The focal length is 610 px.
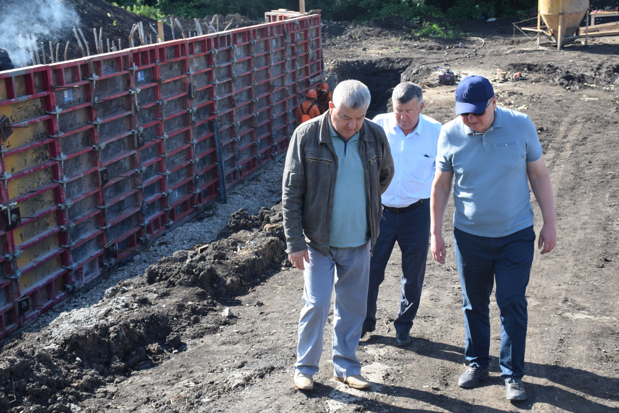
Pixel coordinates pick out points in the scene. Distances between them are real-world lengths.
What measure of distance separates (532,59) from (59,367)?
60.7 feet

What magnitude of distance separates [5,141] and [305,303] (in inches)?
173

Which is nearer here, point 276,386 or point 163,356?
point 276,386

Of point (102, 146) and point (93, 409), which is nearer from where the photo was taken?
point (93, 409)

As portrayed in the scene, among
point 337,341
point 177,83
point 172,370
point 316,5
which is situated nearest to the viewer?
point 337,341

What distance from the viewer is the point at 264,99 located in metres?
14.2

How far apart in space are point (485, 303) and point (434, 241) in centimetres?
59

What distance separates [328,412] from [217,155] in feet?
26.8

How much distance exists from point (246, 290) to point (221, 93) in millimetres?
5724

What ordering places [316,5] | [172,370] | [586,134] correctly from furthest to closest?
1. [316,5]
2. [586,134]
3. [172,370]

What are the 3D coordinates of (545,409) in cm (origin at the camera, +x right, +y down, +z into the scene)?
(159, 137, 410)

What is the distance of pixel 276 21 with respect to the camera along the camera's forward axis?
18.3 meters

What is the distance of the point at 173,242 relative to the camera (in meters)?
10.00

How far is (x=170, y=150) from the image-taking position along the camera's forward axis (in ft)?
33.9

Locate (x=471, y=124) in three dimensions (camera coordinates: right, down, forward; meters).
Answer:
(1.09, -0.55, 4.08)

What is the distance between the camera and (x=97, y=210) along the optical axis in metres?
8.40

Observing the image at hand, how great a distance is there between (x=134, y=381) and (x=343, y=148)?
9.39 ft

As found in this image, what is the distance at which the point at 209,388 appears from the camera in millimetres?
4787

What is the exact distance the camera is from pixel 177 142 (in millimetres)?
10591

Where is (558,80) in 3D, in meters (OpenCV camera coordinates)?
(6.95, -3.52, 16.98)

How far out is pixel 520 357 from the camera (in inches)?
165

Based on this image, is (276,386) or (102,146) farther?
(102,146)

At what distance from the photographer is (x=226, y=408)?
442 centimetres
